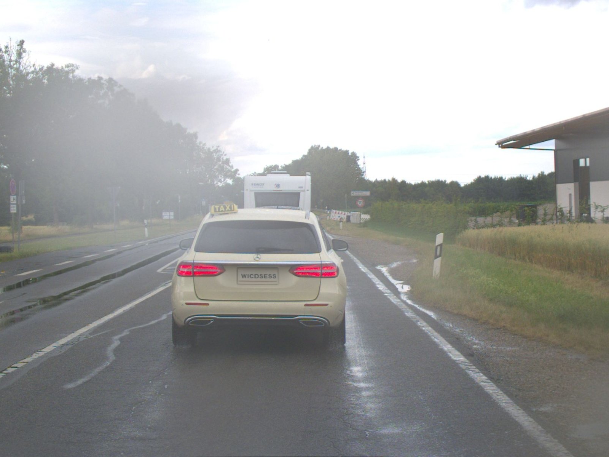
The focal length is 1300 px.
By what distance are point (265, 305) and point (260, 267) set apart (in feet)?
1.40

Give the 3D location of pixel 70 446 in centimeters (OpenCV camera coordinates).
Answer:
(-148, 137, 825)

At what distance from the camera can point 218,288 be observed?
12729 millimetres

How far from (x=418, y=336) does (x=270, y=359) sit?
279 centimetres

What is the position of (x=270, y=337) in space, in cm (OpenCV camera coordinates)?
(-34, 107, 1280)

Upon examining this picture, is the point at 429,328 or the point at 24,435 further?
the point at 429,328

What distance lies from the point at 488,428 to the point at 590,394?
230 centimetres

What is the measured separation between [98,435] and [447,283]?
13898 mm

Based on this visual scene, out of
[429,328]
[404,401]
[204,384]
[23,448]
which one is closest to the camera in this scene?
[23,448]

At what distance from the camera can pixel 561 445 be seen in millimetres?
8387

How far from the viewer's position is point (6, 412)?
957 centimetres

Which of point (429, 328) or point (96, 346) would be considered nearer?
point (96, 346)

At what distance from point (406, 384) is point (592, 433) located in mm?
2259

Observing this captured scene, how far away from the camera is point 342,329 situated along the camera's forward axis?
512 inches

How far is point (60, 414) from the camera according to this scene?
9.51 m

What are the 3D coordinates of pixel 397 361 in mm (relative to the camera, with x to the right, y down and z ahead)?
(887, 1263, 12428)

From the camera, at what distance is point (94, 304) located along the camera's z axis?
20.1 m

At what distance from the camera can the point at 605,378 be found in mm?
11926

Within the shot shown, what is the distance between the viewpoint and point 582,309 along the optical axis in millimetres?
16504

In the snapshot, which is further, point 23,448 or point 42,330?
point 42,330

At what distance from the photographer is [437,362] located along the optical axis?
12.5m

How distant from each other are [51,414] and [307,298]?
379 centimetres

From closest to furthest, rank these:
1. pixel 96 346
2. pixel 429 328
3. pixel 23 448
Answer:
1. pixel 23 448
2. pixel 96 346
3. pixel 429 328
